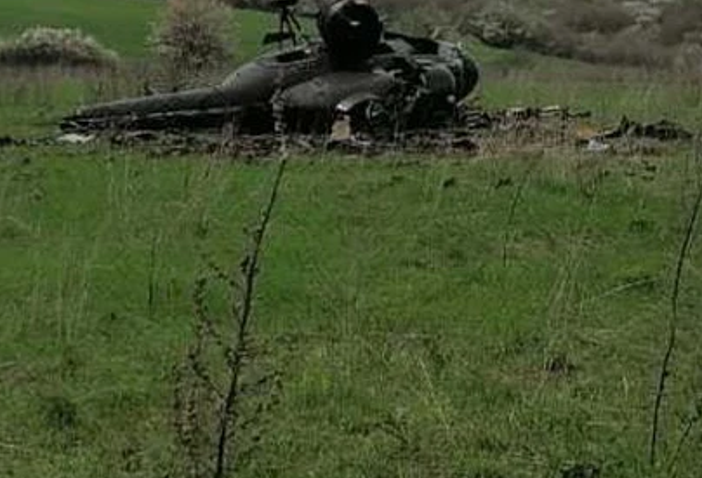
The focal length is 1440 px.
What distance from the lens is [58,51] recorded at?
45.1 meters

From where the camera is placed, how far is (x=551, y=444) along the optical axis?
8.46 metres

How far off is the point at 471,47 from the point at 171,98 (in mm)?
32296

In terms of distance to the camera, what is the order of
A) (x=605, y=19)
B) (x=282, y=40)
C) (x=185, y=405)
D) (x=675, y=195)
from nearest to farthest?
(x=185, y=405)
(x=675, y=195)
(x=282, y=40)
(x=605, y=19)

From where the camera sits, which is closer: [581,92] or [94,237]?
[94,237]

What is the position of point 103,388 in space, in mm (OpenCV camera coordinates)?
(-1594, 961, 9270)

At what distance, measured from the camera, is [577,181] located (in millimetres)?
17354

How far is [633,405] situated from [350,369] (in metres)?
1.85

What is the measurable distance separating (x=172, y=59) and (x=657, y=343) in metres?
26.9

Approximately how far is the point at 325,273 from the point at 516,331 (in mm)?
2372

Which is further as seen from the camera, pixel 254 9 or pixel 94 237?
pixel 254 9

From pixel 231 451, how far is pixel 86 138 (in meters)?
14.9

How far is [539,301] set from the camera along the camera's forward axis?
11.9m

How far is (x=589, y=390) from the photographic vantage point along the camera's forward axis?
31.3 feet

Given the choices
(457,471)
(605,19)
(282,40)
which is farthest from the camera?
(605,19)

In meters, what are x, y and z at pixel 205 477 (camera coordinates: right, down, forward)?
(-0.71, 1.15, 7.09)

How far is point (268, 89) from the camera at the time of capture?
73.1 feet

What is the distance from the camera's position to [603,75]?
39.8 meters

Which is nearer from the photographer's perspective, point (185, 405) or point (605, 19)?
point (185, 405)

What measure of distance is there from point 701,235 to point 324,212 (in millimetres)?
3923

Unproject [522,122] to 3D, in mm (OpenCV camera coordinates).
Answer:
(2749, -1884, 23360)

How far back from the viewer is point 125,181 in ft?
55.0

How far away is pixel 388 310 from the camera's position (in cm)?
1153
